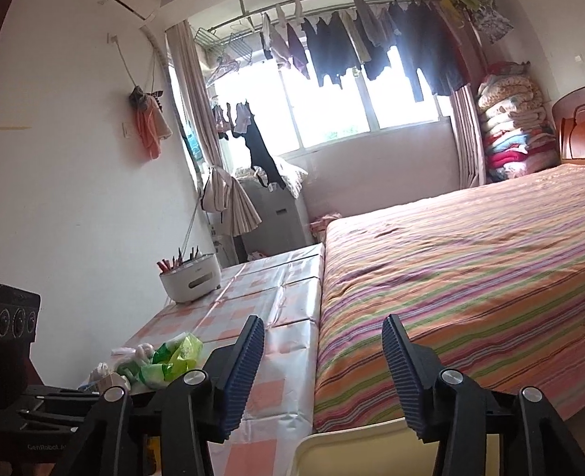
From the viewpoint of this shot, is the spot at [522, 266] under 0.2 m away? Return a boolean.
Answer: False
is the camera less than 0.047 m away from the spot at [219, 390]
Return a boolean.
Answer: False
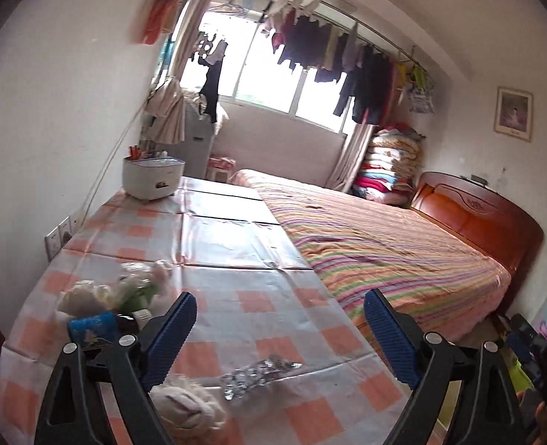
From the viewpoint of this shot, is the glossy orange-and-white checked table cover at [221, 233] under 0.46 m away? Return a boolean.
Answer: False
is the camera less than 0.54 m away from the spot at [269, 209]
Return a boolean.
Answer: False
